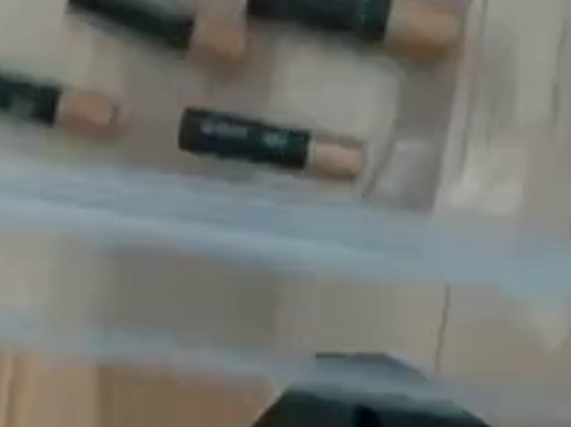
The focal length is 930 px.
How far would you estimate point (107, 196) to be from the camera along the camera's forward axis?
22.5 centimetres

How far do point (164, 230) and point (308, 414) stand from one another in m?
0.14

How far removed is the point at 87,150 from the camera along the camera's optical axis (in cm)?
22.5

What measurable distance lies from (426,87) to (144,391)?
0.329ft

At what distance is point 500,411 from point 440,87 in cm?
8.0

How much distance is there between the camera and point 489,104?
0.23 m

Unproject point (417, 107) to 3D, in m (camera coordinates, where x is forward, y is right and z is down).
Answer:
(0.227, 0.032, -0.026)

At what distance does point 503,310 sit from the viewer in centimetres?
22.5

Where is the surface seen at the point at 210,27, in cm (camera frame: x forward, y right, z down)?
(22.7, -1.8, -4.5)

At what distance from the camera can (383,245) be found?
0.23m

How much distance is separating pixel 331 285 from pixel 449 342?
32 millimetres

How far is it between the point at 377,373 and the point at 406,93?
13.6 centimetres

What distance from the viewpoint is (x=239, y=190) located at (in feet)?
0.74

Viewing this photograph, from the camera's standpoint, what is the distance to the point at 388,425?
85 millimetres

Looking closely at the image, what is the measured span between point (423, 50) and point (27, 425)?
0.13m

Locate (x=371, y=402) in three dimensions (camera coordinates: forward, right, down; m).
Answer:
(0.091, 0.008, 0.019)

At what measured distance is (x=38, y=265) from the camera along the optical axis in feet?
0.73

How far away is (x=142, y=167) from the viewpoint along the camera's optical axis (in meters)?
0.23
